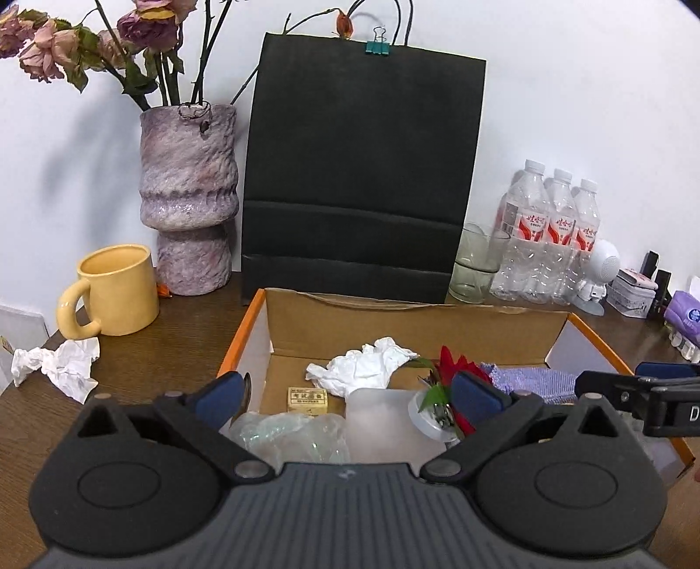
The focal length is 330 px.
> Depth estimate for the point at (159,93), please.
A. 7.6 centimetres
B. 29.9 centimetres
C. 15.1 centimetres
B
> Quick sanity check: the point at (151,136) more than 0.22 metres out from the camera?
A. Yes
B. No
A
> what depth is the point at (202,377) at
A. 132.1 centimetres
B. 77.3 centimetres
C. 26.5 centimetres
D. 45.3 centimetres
C
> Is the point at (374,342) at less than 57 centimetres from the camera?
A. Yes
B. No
A
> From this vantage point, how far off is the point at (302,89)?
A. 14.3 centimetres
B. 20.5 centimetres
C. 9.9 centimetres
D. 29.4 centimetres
D
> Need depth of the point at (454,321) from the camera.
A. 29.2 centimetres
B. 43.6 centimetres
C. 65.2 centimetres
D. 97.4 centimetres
A
